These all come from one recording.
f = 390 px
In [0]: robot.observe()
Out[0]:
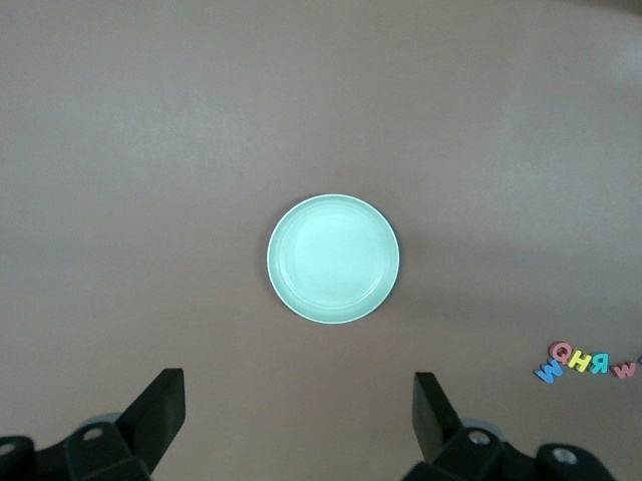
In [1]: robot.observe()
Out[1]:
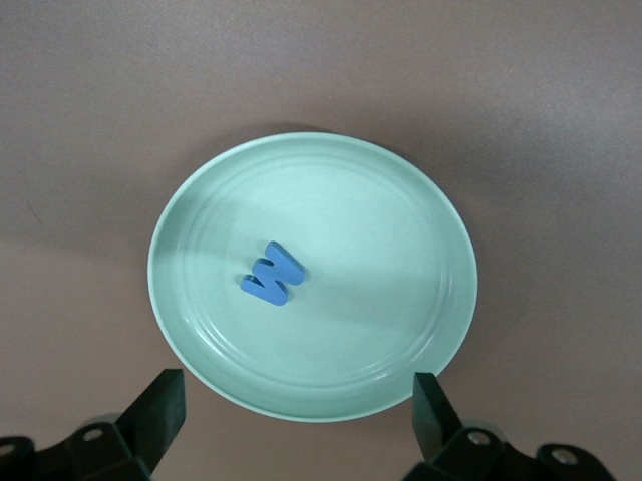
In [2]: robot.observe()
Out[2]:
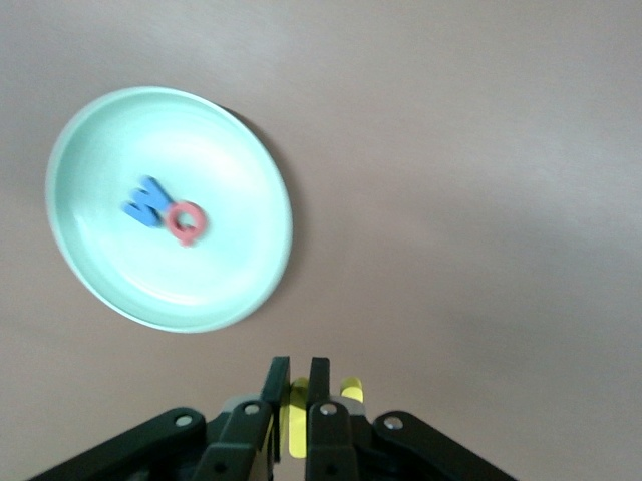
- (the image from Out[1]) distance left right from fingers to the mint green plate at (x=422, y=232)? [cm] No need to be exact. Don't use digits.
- Seven centimetres right
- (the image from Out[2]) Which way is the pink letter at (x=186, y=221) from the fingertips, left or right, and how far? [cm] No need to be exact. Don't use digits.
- Eleven centimetres left
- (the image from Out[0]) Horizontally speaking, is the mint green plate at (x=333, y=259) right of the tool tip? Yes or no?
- Yes
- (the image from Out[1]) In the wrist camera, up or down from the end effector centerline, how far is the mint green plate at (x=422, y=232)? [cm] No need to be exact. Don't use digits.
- Six centimetres up
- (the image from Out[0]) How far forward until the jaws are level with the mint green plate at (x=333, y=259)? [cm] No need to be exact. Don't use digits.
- Forty-five centimetres
